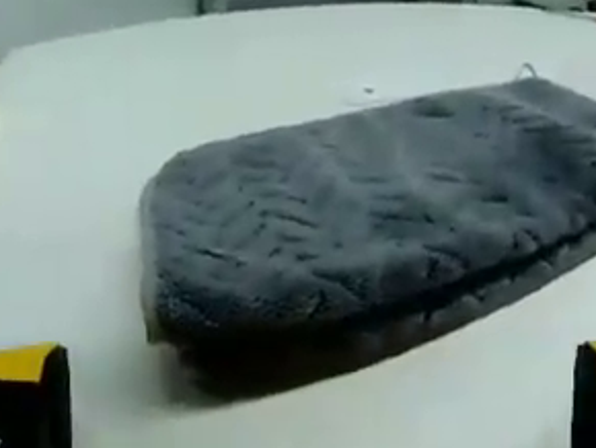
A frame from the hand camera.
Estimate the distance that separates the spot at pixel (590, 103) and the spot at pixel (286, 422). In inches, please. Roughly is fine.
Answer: About 13 in apart.
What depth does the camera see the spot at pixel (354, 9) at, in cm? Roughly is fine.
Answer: 88 cm.
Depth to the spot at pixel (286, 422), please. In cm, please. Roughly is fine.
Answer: About 14 cm from the camera.
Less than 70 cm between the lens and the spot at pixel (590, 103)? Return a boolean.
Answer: True
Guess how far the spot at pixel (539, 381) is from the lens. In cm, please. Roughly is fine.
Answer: That's 14 cm.
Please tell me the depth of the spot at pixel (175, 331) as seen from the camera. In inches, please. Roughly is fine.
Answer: The spot at pixel (175, 331) sits about 5 in away.
